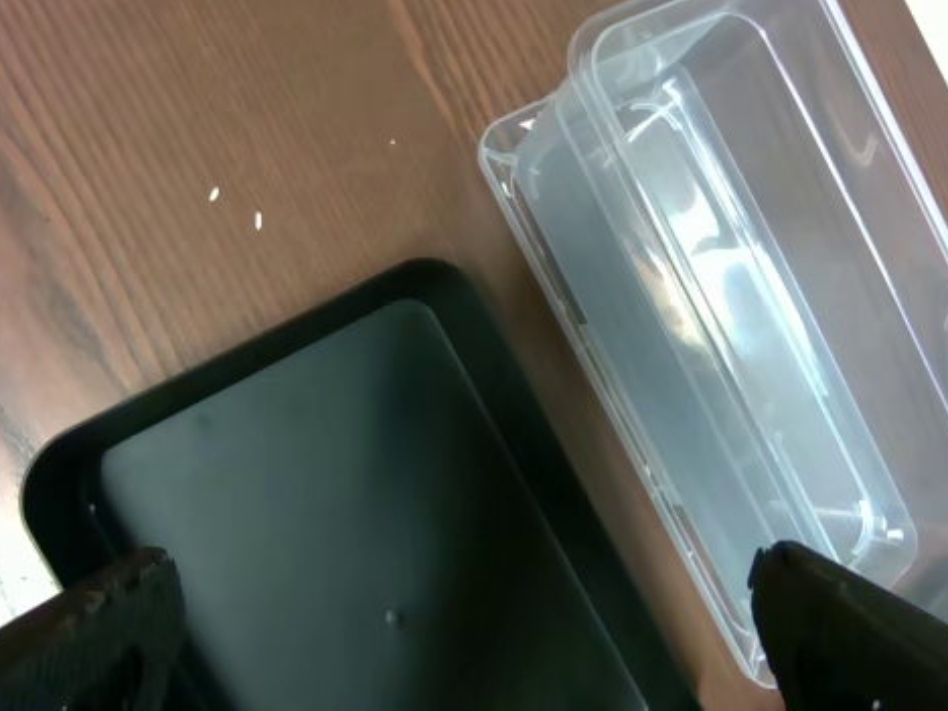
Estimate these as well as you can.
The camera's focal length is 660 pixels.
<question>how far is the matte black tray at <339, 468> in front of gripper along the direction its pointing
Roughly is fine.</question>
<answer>17cm</answer>
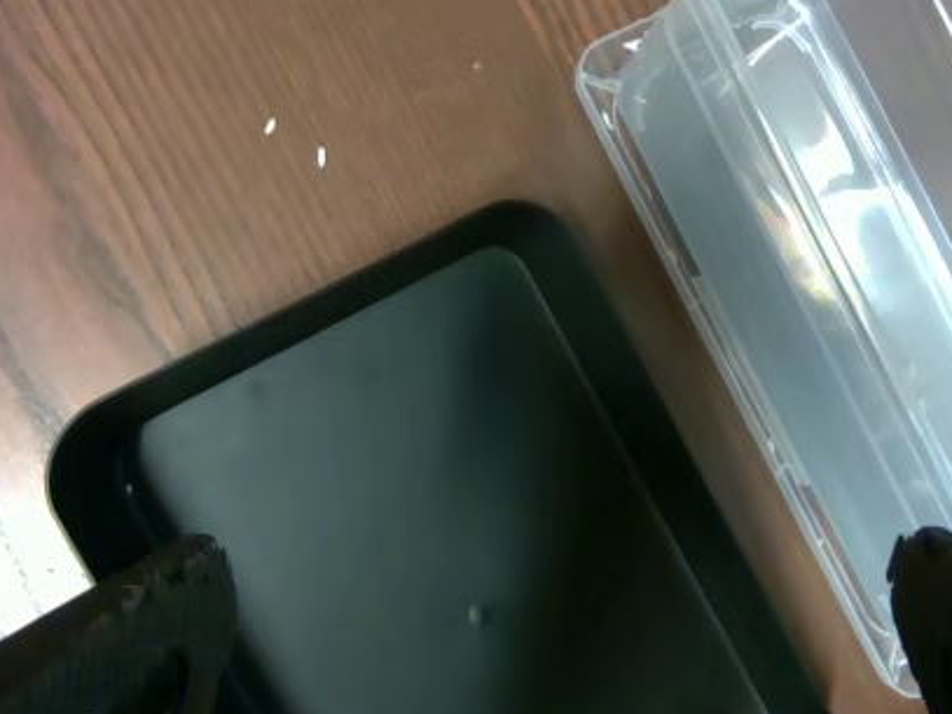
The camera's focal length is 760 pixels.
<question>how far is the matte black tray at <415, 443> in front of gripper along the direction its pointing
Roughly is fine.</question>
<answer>17cm</answer>
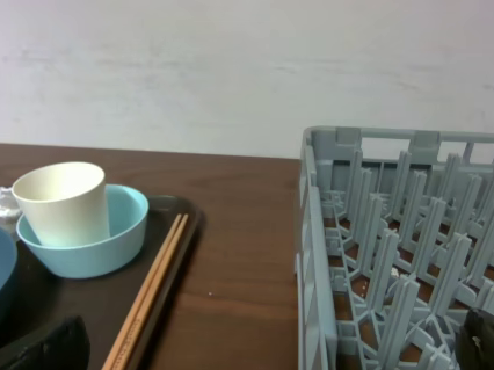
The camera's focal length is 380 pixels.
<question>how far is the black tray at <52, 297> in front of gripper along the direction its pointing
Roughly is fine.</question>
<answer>20cm</answer>
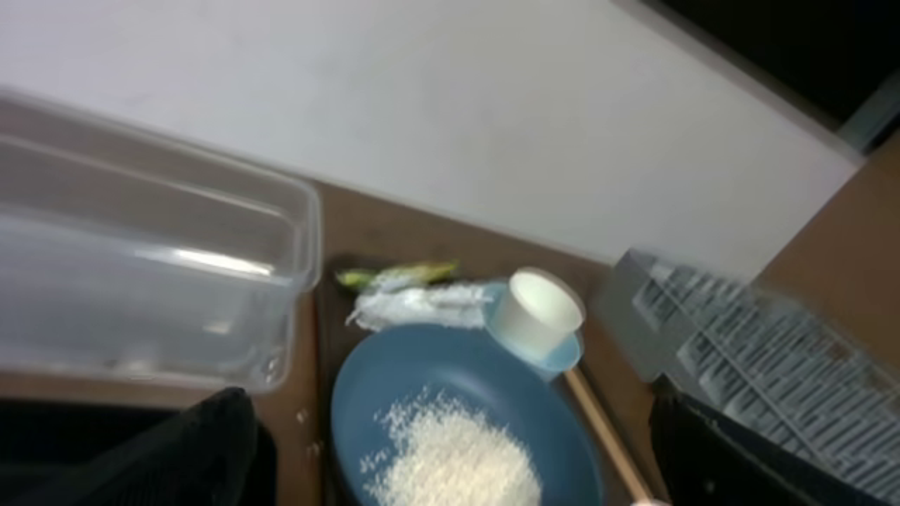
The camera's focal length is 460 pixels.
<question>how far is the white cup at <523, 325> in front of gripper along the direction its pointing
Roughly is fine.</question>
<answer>26cm</answer>
